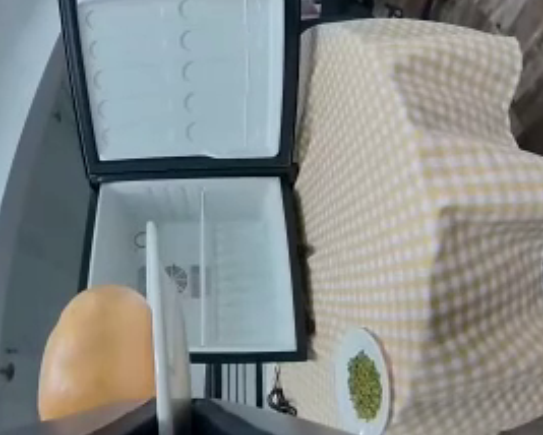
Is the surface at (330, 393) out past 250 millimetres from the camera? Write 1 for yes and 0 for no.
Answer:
1
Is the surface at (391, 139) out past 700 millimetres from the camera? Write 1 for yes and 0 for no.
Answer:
0
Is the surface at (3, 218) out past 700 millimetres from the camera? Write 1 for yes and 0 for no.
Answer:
1
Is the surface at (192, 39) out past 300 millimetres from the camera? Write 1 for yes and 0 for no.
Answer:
1
